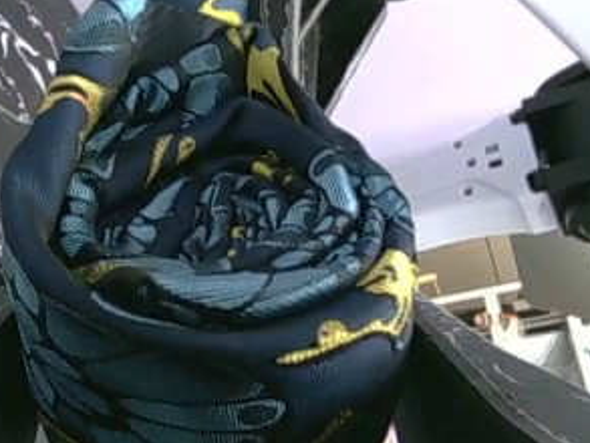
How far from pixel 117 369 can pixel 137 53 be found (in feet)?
0.141

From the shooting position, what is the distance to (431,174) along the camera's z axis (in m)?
0.484

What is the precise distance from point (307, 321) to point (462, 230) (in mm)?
403

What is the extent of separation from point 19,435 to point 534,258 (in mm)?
1256

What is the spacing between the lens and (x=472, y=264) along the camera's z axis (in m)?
4.143

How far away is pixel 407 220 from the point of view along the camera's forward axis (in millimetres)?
106

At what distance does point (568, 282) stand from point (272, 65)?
121.3 centimetres

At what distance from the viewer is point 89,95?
0.324 feet

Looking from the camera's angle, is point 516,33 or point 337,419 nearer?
point 337,419

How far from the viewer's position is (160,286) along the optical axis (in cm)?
9.2

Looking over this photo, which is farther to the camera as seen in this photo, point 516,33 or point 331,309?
point 516,33

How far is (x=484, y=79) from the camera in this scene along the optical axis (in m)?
0.796

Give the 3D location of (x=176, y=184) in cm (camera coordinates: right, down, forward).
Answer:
(-1.7, -0.5, 10.9)

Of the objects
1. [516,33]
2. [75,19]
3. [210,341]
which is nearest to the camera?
[210,341]

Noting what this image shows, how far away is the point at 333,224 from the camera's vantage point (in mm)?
102

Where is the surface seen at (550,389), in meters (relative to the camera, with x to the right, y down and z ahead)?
(0.030, 0.020, 0.096)

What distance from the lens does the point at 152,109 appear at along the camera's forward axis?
107 millimetres

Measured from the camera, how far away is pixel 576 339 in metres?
4.090

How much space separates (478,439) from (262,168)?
45mm

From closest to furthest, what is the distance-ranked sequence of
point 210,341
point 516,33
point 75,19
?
point 210,341 → point 75,19 → point 516,33

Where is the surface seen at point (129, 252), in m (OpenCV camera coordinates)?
(-0.022, 0.004, 0.102)

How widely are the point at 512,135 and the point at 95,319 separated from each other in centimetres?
41.7

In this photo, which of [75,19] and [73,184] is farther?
[75,19]
